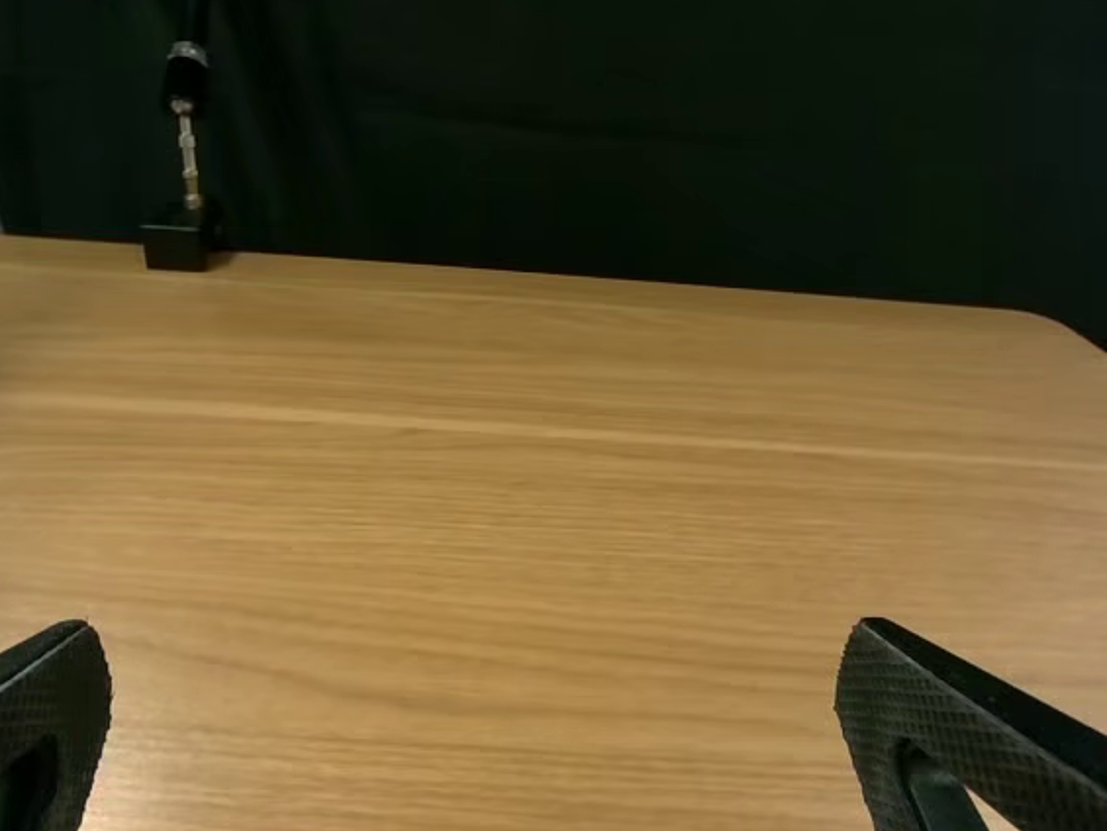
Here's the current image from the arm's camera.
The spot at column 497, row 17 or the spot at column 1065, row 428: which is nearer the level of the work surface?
spot at column 1065, row 428
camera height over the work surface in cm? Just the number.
23.3
